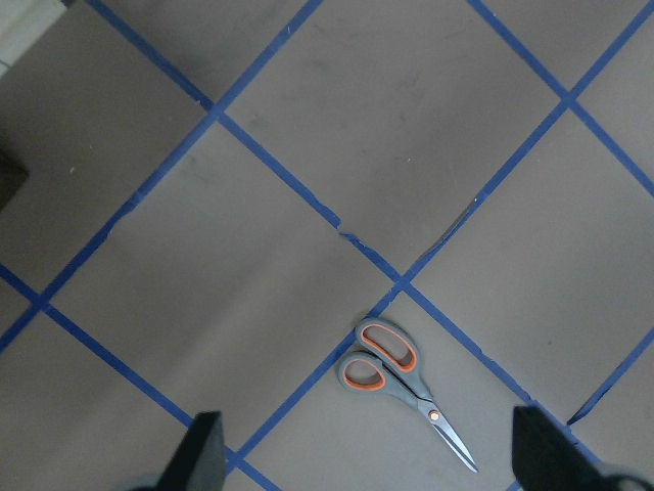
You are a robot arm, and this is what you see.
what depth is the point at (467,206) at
Approx. 45.6 cm
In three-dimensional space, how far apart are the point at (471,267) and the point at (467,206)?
Approx. 6.0 cm
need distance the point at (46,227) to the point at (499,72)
Approx. 43.9 cm
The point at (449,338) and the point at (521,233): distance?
Approx. 12.4 cm
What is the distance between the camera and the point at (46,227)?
Approx. 42.6 cm
